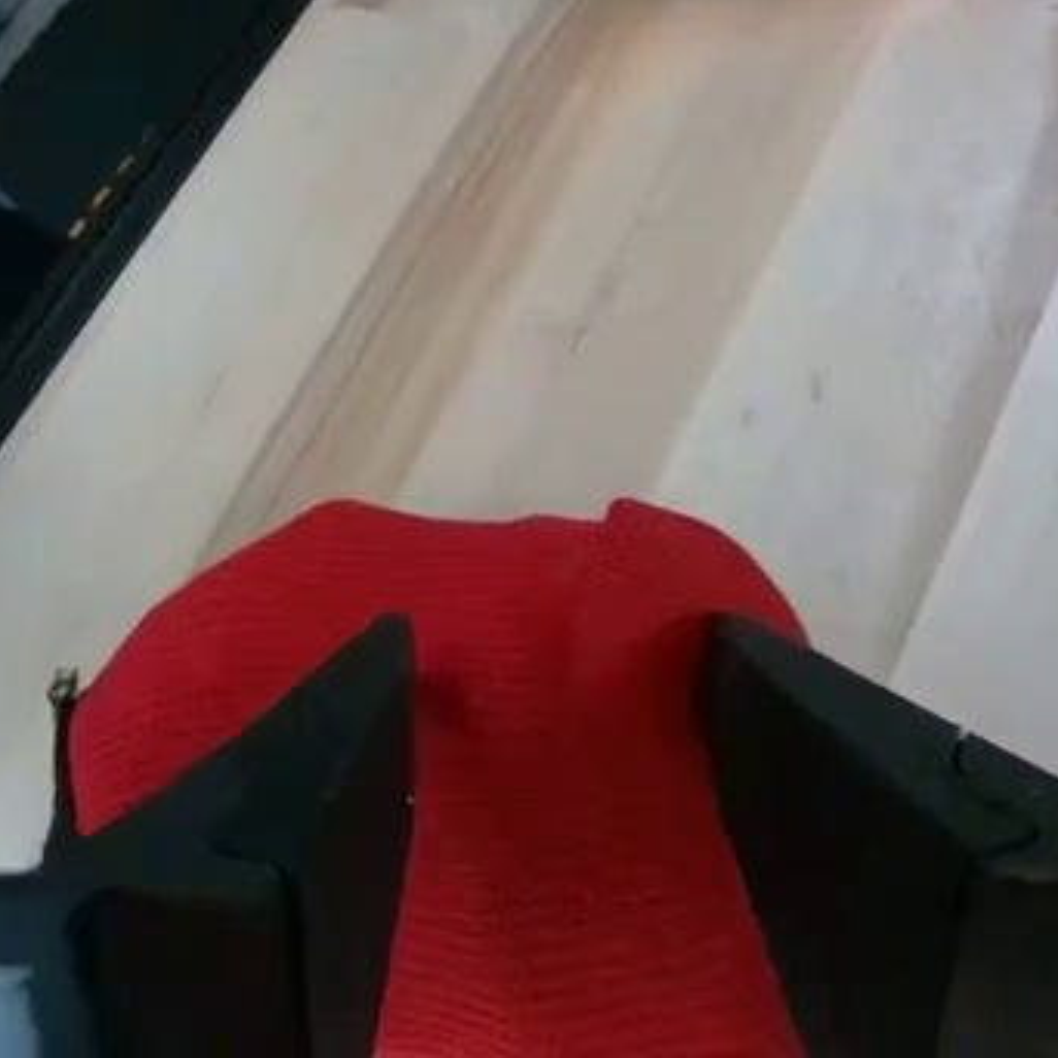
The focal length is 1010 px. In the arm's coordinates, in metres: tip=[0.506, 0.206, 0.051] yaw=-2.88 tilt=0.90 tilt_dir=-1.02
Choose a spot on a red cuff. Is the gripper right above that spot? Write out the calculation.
Red cuff: at (536, 756)
Spot straight below the gripper: (580, 667)
Gap right in the image ≈ -0.006 m
Gap up in the image ≈ -0.010 m
Image right, in the arm's axes = (cos(yaw), sin(yaw)) = (cos(-2.88), sin(-2.88)) = (-0.966, -0.259)
Image up, in the arm's axes = (-sin(yaw), cos(yaw)) = (0.259, -0.966)
Move = gap right × image right + gap up × image up = -0.006 × (-0.966, -0.259) + (-0.010) × (0.259, -0.966) = (0.003, 0.011) m
Goal = tip + move = (0.506, 0.206) + (0.003, 0.011) = (0.509, 0.217) m
Length of the move = √(0.003² + 0.011²) = 0.011 m
Lined up (within 0.02 m)? 0.011 < 0.02, so yes
